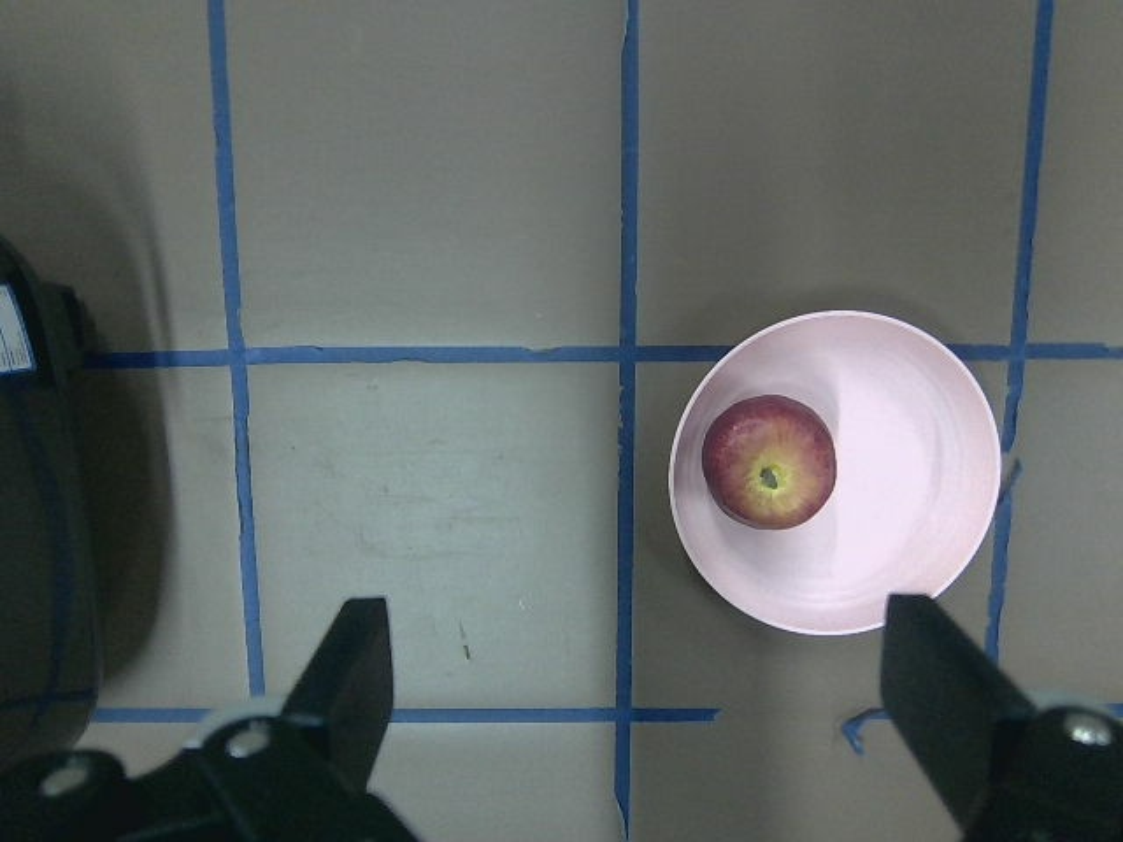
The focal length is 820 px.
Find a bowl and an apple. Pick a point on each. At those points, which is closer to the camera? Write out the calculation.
Bowl: pixel (906, 516), depth ≈ 51.1 cm
Apple: pixel (769, 469), depth ≈ 43.7 cm
Depths: 43.7 < 51.1
Answer: apple
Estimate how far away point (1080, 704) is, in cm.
53.5
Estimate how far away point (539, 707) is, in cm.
53.2
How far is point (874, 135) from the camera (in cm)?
48.1
